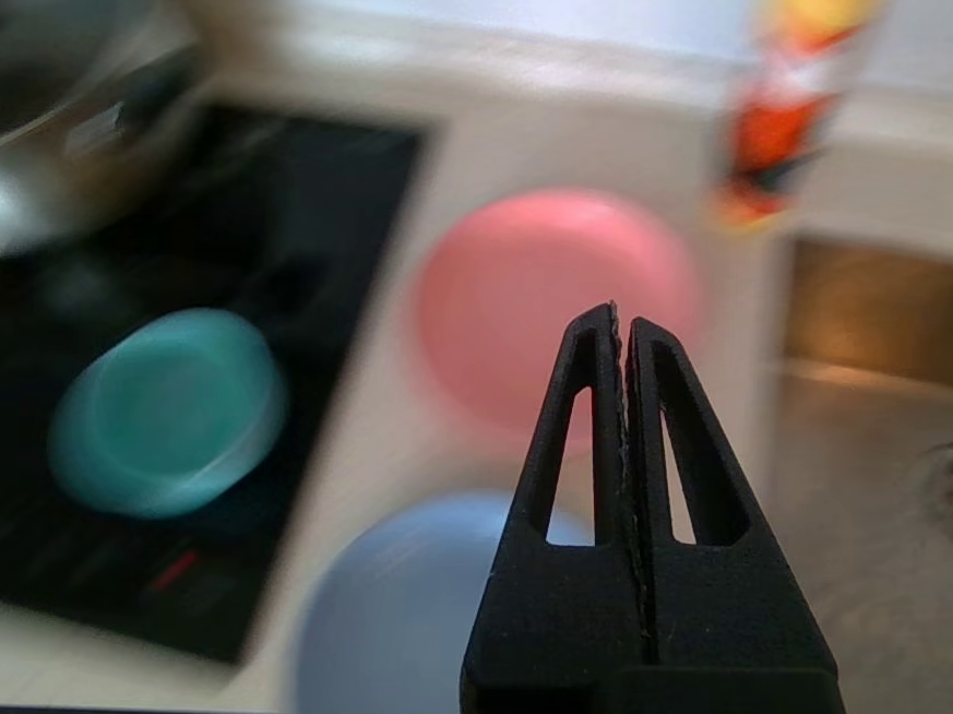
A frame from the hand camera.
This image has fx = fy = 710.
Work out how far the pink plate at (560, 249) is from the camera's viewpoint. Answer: 540 millimeters.
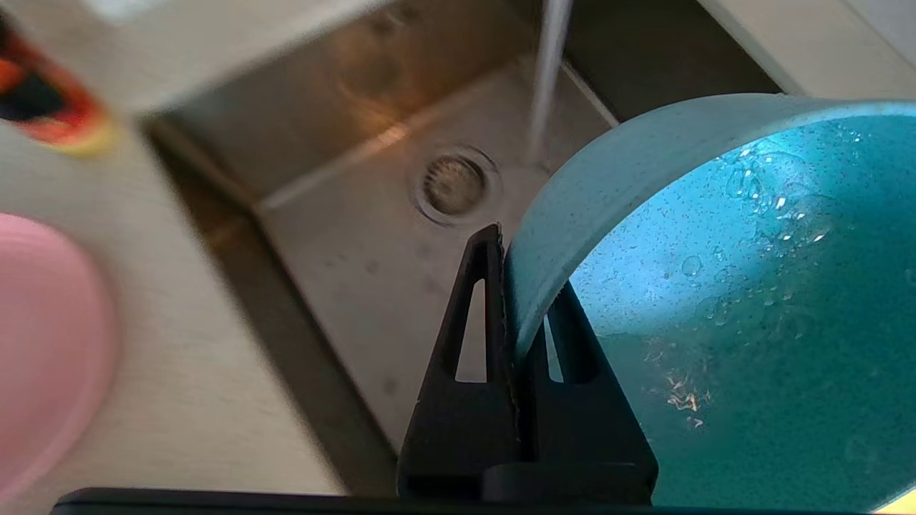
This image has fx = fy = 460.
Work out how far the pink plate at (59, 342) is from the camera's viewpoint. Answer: 323 millimeters.
